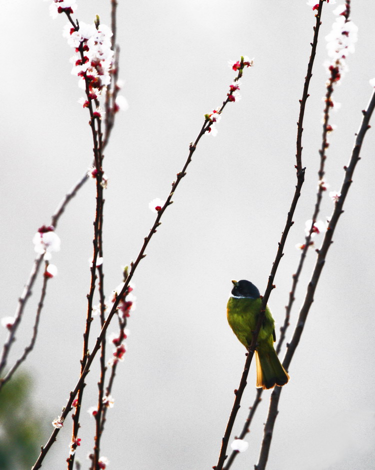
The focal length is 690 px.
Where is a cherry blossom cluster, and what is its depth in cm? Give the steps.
Location: (91, 59)
Endpoints: (87, 24), (97, 117)
Apparent span = √((97 - 87)² + (117 - 24)²) = 94 px
Real span ≈ 16.0 cm
Depth = focal length · real span / apparent span = 690 · 16.0 / 94 = 117.4 cm
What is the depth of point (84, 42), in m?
1.193
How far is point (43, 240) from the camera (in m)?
1.112
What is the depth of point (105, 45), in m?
1.189
